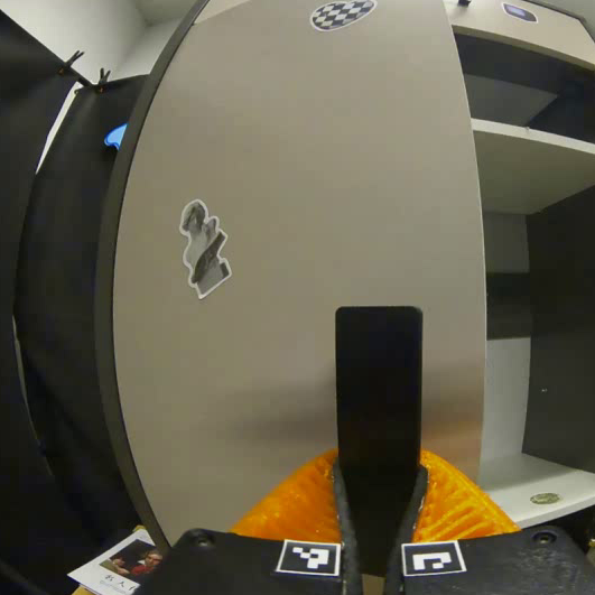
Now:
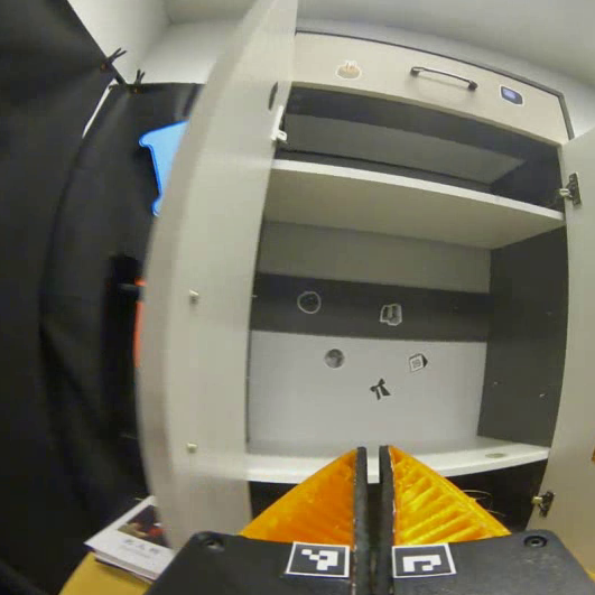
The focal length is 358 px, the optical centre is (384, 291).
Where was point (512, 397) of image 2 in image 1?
[568, 409]
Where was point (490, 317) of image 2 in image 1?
[532, 304]
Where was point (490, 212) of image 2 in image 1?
[526, 156]
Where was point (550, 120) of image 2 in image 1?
[577, 41]
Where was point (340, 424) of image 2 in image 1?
hidden
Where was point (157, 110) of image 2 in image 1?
[123, 105]
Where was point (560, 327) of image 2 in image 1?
out of view
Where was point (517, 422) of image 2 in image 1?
[575, 439]
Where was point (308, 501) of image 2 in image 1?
on the gripper
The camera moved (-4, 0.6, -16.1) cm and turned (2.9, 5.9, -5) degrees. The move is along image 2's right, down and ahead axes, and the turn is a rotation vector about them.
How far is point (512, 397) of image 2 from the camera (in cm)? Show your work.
In image 1: (568, 409)
Lens distortion: too large to triangulate
Estimated depth ≈ 61.6 cm
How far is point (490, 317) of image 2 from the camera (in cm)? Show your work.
In image 1: (532, 304)
Lens distortion: too large to triangulate
Estimated depth ≈ 70.9 cm
